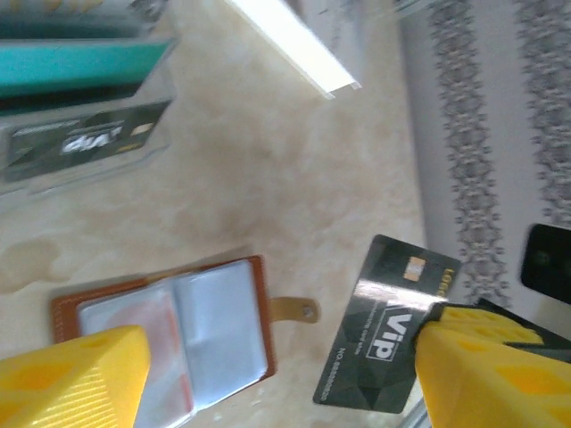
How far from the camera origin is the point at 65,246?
0.205m

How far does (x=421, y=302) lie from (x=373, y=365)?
38mm

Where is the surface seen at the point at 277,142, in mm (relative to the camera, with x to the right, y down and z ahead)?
(-3, -76, 356)

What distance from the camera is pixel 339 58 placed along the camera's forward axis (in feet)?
1.262

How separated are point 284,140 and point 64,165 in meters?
0.216

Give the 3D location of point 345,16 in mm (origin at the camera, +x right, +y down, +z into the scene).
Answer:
(77, -235, 407)

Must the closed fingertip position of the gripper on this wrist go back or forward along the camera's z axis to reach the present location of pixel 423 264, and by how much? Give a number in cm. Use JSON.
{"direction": "forward", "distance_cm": 7.0}

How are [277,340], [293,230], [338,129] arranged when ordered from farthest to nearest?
[338,129], [293,230], [277,340]

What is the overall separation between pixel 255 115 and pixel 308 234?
135 mm

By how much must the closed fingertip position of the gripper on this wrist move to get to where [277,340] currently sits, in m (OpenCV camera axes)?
(-0.003, 0.080, 0.232)

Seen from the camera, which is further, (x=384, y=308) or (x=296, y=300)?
(x=296, y=300)

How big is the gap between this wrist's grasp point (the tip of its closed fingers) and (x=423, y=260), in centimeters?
9.8

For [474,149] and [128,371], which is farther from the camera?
[474,149]

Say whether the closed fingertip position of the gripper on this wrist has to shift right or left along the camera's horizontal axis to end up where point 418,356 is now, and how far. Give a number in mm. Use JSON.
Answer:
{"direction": "right", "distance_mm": 37}

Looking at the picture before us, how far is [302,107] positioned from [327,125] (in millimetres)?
49

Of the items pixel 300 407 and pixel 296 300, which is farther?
pixel 300 407

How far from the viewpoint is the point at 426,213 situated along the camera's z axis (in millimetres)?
641

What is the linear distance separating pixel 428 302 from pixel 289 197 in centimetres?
21.2

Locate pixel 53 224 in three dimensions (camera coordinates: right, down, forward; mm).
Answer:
(-132, 4, 202)

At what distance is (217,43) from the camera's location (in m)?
0.310

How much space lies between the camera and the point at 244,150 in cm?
32.1

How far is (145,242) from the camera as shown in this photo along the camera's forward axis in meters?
0.243

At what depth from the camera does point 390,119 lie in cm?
56.8

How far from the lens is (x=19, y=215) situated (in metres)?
0.190

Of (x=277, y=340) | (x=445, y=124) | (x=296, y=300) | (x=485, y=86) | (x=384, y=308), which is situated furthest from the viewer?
(x=445, y=124)

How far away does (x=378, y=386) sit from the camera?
170mm

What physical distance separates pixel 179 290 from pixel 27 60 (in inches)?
6.21
